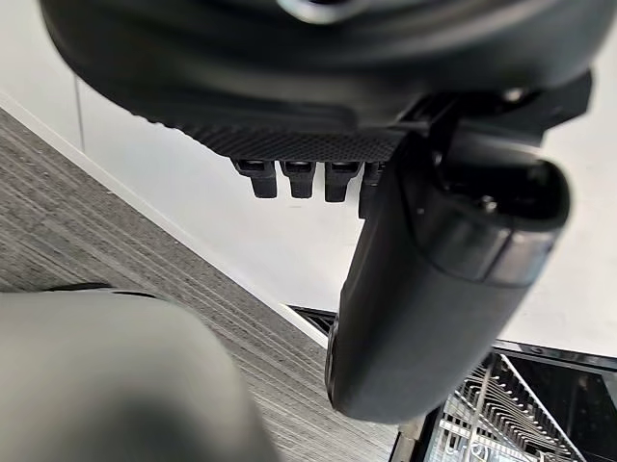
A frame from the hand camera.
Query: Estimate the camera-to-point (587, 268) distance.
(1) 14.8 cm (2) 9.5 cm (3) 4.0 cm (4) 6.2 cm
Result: 1
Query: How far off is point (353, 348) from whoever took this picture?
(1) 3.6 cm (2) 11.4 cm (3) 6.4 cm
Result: 3
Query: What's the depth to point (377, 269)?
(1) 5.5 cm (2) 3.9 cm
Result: 1
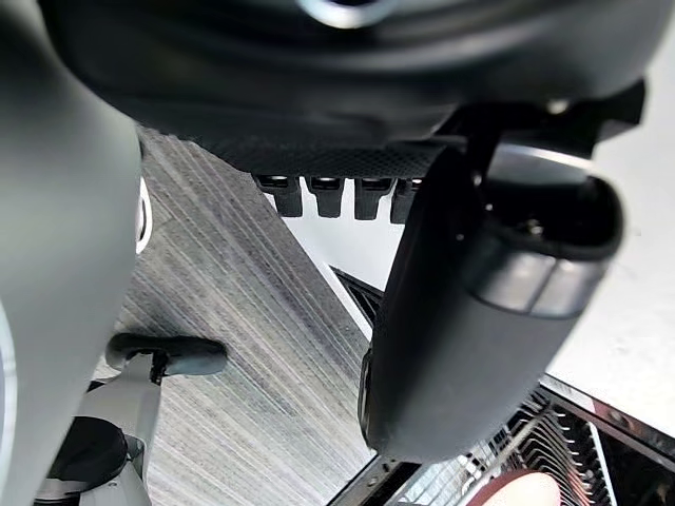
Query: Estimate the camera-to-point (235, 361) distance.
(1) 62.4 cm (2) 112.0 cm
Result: 1
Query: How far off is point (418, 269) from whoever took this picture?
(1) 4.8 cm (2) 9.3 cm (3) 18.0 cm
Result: 1
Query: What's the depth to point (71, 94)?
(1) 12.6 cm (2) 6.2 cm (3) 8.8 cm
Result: 3
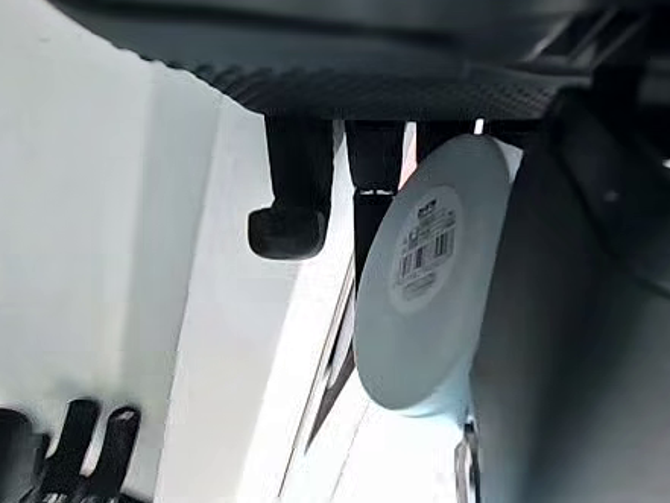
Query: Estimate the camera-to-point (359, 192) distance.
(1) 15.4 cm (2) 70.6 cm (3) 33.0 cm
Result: 1
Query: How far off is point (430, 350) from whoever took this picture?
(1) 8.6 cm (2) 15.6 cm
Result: 1
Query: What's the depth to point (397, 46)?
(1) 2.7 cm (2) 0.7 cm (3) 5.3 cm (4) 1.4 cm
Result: 3
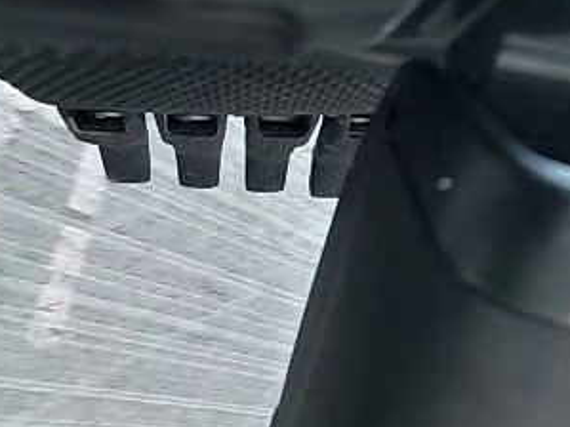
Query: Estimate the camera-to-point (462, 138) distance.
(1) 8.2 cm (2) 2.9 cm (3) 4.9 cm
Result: 3
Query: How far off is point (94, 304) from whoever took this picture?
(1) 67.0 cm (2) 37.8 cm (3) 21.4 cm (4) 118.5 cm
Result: 1
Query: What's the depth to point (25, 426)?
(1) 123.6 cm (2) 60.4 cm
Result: 2
